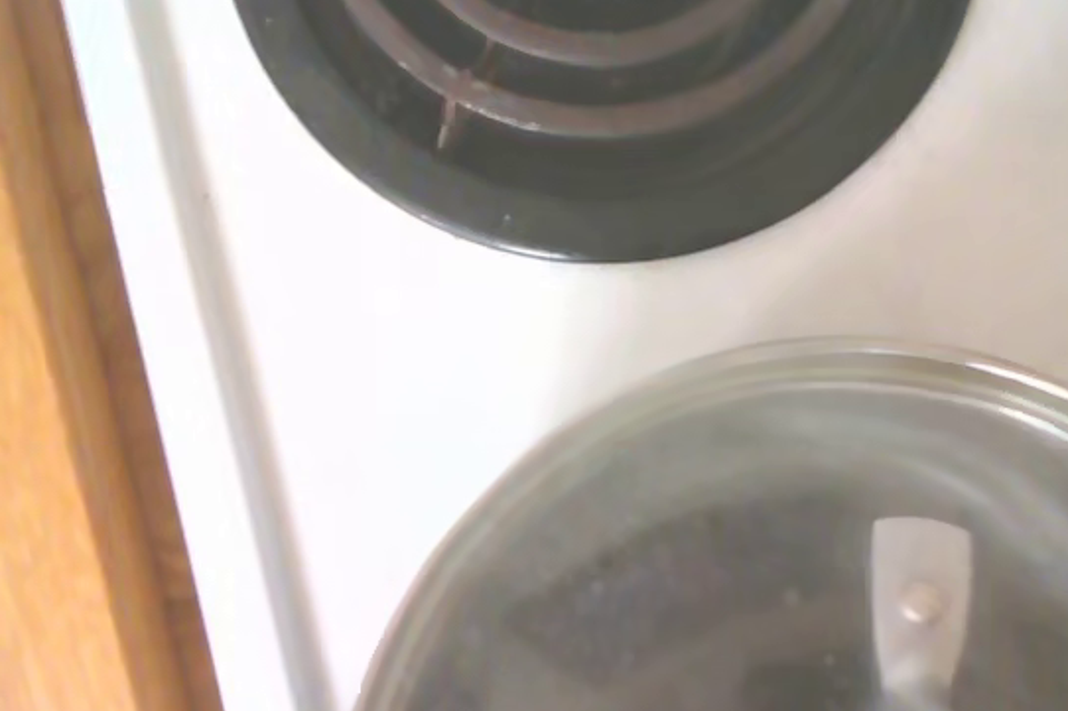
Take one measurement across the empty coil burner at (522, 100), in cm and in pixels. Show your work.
Real size ~ 15.5 cm
Opposite edges: (286, 100), (921, 100)
Apparent size = 921 - 286 = 635 px
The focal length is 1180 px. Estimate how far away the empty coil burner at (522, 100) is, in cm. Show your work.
Depth = focal length * real size / apparent size = 1180 * 15.5 / 635 = 28.8 cm
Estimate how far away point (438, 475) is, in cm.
28.6
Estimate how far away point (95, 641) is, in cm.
27.0
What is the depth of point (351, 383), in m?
0.288
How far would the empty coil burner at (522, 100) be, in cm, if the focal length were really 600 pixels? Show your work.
Depth = focal length * real size / apparent size = 600 * 15.5 / 635 = 14.6 cm
